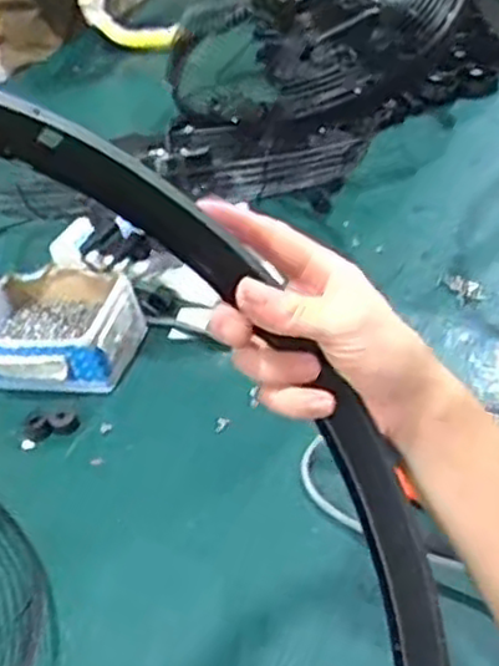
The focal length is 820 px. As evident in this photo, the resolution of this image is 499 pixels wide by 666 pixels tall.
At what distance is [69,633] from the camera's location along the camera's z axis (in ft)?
1.989

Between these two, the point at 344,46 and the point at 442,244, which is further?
the point at 344,46

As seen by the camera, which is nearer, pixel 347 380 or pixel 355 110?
pixel 347 380

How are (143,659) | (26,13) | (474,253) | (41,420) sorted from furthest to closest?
1. (26,13)
2. (474,253)
3. (41,420)
4. (143,659)

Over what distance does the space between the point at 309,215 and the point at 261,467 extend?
0.386m

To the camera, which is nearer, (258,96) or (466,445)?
(466,445)

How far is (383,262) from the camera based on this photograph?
2.910 ft

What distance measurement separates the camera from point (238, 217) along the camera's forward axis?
1.421 ft

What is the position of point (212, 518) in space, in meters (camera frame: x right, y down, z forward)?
(-0.031, 0.153, 0.670)

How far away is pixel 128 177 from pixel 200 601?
1.165 feet

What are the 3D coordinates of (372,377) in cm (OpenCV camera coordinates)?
(6.2, 2.3, 41.0)

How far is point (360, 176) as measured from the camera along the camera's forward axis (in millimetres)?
1002

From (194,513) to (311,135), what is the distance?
22.90 inches

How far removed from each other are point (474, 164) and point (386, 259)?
0.220 m

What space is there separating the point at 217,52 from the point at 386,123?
36.3cm

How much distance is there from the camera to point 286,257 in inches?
17.41

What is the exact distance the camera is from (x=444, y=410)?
0.421 m

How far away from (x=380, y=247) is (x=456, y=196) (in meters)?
0.144

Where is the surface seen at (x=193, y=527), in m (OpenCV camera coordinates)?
(-0.046, 0.160, 0.667)

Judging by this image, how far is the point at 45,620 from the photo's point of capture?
615mm

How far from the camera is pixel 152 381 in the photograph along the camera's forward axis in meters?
0.811

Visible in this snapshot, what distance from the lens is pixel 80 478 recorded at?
71.8 centimetres

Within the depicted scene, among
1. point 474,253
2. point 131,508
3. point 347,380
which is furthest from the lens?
point 474,253
